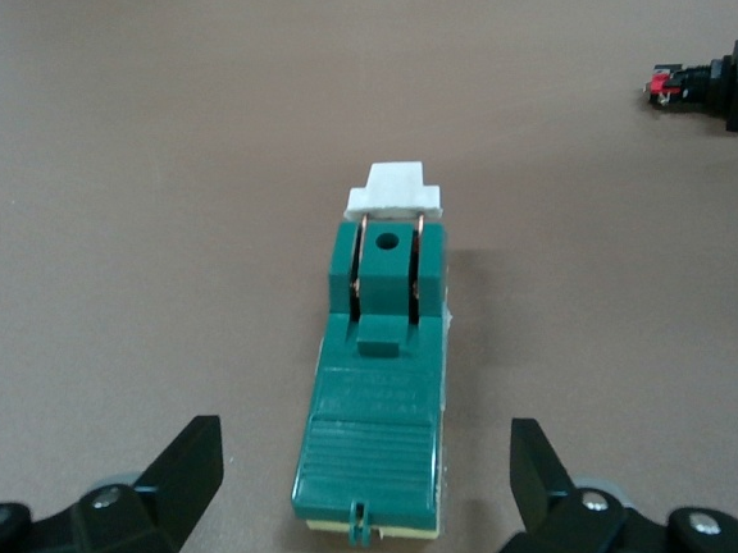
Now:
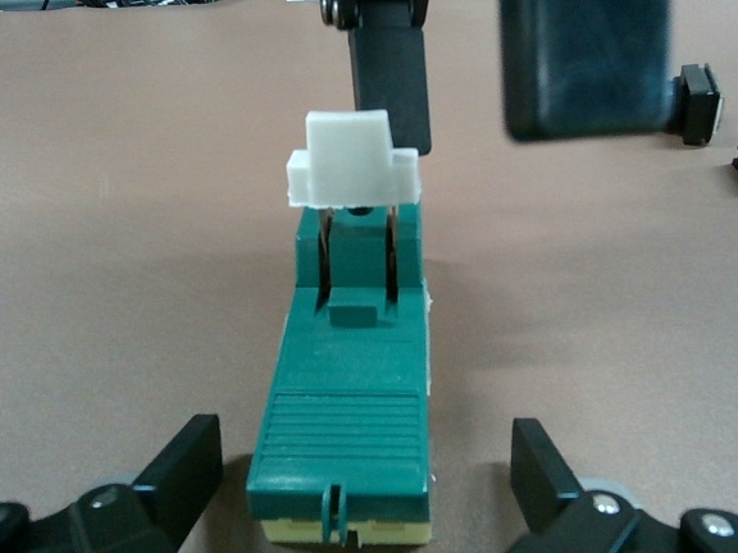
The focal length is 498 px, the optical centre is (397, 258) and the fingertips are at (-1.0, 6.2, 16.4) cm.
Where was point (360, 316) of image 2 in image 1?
[384, 349]
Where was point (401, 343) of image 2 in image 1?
[419, 374]
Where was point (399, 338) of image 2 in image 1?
[417, 369]
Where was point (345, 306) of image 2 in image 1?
[371, 342]
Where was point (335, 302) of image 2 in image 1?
[363, 336]
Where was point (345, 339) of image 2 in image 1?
[371, 369]
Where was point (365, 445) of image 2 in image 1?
[385, 469]
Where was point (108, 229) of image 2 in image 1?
[163, 223]
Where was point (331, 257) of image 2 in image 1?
[360, 290]
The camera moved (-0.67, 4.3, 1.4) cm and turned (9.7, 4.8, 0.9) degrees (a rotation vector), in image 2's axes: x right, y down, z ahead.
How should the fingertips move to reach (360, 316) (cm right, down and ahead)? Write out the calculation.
Same point in image 1: (384, 349)
Lens distortion: small
Without the rotation = (384, 349) rotated by (-9.7, -4.8, -0.9) degrees = (343, 441)
Parallax in y = 441 - 316 = 125 px
Pixels from centre = 441 - 258 = 183 px
Depth = (focal length * move down - pixels from centre * move ahead) / parallax = (498 * 4.3 - 183 * 1.4) / 125 = (2141.4 - 256.2) / 125 = 1885.2 / 125 = 15.1 cm
Right of the camera = (x - centre x) * depth / focal length = (360 - 397) * 15.1 / 498 = -1.1 cm
Down from the camera = (y - centre y) * depth / focal length = (316 - 258) * 15.1 / 498 = 1.8 cm
From the fingertips = (right, down, depth) - fingertips = (-1.1, 1.8, 15.1) - (-1.0, 6.2, 16.4) = (-0.1, -4.4, -1.3) cm
Between the fingers? no
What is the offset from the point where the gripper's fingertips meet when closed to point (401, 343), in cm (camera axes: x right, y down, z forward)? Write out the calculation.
Same point in image 1: (419, 374)
Lens distortion: small
Without the rotation = (419, 374) rotated by (-9.7, -4.8, -0.9) degrees = (380, 467)
Parallax in y = 467 - 343 = 124 px
Pixels from centre = 467 - 258 = 209 px
Depth = (focal length * move down - pixels from centre * move ahead) / parallax = (498 * 4.3 - 209 * 1.4) / 124 = (2141.4 - 292.6) / 124 = 1848.8 / 124 = 14.9 cm
Right of the camera = (x - centre x) * depth / focal length = (401 - 397) * 14.9 / 498 = 0.1 cm
Down from the camera = (y - centre y) * depth / focal length = (343 - 258) * 14.9 / 498 = 2.5 cm
From the fingertips = (right, down, depth) - fingertips = (0.1, 2.5, 14.9) - (-1.0, 6.2, 16.4) = (1.1, -3.7, -1.5) cm
Between the fingers? no
